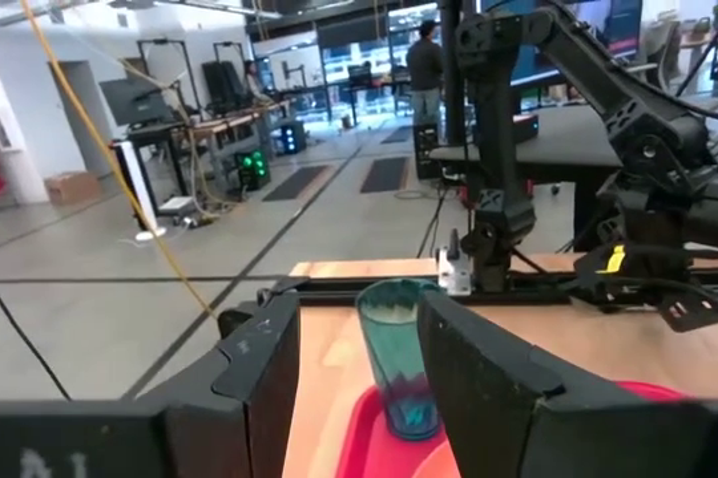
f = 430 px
**Question:** tell me up or down in the wrist image to point at the tray @ (378, 457)
A) up
B) down
**Answer:** B)

**Question:** How far from the camera would you say the tray @ (378, 457) is?
A) 992 mm
B) 668 mm
C) 450 mm
**Answer:** C)

**Question:** Would the cup @ (387, 300) remain out ahead of the end effector after it moves 200 mm forward?
A) No
B) Yes
**Answer:** B)

